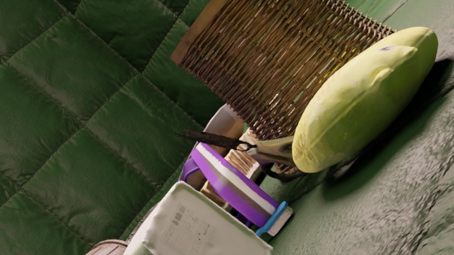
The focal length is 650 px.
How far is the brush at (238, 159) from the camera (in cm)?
97.8
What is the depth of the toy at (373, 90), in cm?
56.8
